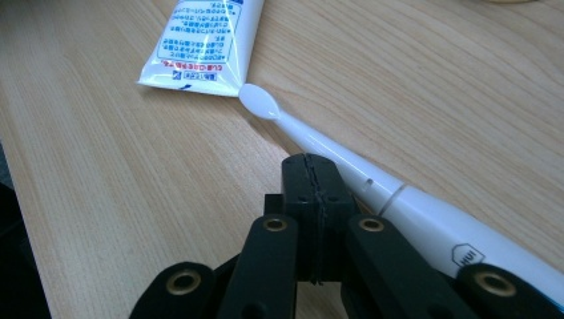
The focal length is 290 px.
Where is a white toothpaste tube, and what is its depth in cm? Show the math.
Pixel: (200, 56)
Edge pixels: (163, 33), (250, 53)
Apparent size = √((250 − 163)² + (53 − 33)²) = 89 px
Actual size ≈ 4.9 cm
Distance = focal length × actual size / apparent size = 290 × 4.9 / 89 = 16.0 cm
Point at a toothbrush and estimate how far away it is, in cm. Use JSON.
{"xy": [455, 242], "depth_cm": 7.2}
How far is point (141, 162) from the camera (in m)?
0.138
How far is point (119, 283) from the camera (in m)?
0.113
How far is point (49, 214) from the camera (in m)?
0.132
